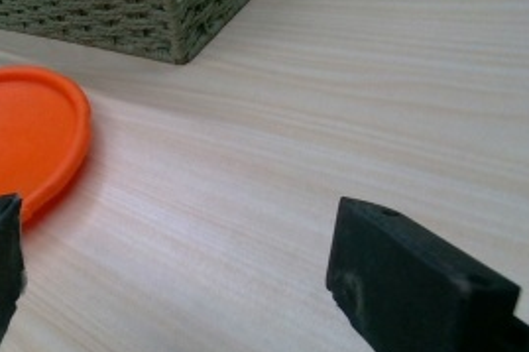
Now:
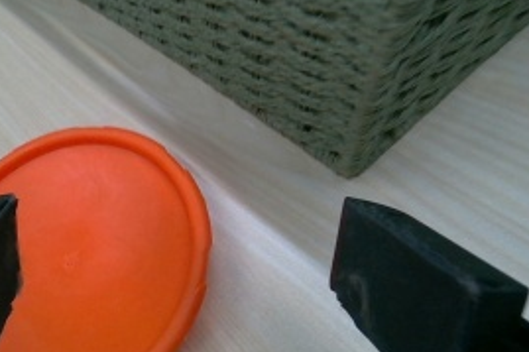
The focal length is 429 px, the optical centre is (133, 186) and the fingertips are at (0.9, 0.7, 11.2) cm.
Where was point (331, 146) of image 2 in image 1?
[163, 40]
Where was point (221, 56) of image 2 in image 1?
[79, 5]
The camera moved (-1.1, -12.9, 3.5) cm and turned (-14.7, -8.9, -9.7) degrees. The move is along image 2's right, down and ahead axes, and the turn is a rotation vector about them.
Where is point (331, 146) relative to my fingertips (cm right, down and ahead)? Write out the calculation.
Match in image 1: (163, 40)
Lens distortion: small
Without the rotation = (163, 40) rotated by (14.7, 8.9, 9.7) degrees = (279, -90)
Shift in y = -90 - 146 = -236 px
Pixels from centre = -90 - 186 = -276 px
Depth = (focal length * move down - pixels from centre * move ahead) / shift = (429 * (-12.9) - (-276) * 3.5) / (-236) = (-5534.1 - (-966)) / (-236) = -4568.1 / (-236) = 19.4 cm
Right of the camera = (x - centre x) * depth / focal length = (331 - 133) * 19.4 / 429 = 9.0 cm
Down from the camera = (y - centre y) * depth / focal length = (146 - 186) * 19.4 / 429 = -1.8 cm
From the fingertips = (right, down, depth) - fingertips = (9.0, -1.8, 19.4) - (0.9, 0.7, 11.2) = (8.1, -2.5, 8.2) cm
Between the fingers? no
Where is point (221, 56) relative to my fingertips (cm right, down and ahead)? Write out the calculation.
Match in image 1: (79, 5)
Lens distortion: small
Without the rotation = (79, 5) rotated by (14.7, 8.9, 9.7) degrees = (189, -145)
Shift in y = -145 - 56 = -201 px
Pixels from centre = -145 - 186 = -331 px
Depth = (focal length * move down - pixels from centre * move ahead) / shift = (429 * (-12.9) - (-331) * 3.5) / (-201) = (-5534.1 - (-1158.5)) / (-201) = -4375.6 / (-201) = 21.8 cm
Right of the camera = (x - centre x) * depth / focal length = (221 - 133) * 21.8 / 429 = 4.5 cm
Down from the camera = (y - centre y) * depth / focal length = (56 - 186) * 21.8 / 429 = -6.6 cm
From the fingertips = (right, down, depth) - fingertips = (4.5, -6.6, 21.8) - (0.9, 0.7, 11.2) = (3.6, -7.3, 10.6) cm
Between the fingers? no
